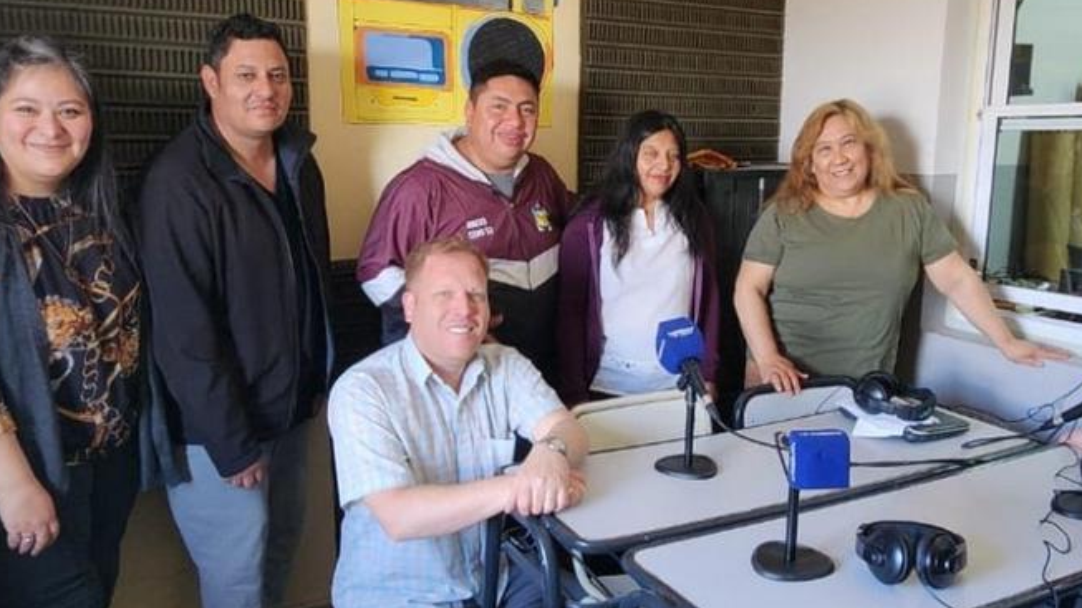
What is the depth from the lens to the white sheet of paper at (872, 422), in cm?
215.0
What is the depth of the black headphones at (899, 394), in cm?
216.6
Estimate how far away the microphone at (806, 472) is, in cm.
133.5
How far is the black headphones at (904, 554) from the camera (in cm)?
140.9
